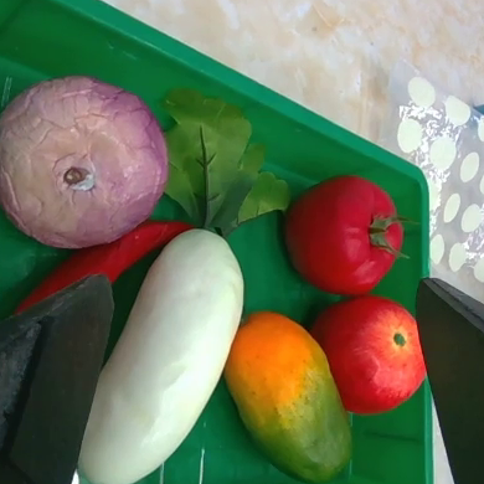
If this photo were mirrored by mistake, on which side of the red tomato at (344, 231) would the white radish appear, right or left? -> right
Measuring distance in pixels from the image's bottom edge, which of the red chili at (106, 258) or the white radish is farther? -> the red chili
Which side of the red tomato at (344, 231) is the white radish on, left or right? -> left
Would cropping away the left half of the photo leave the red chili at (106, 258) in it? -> no
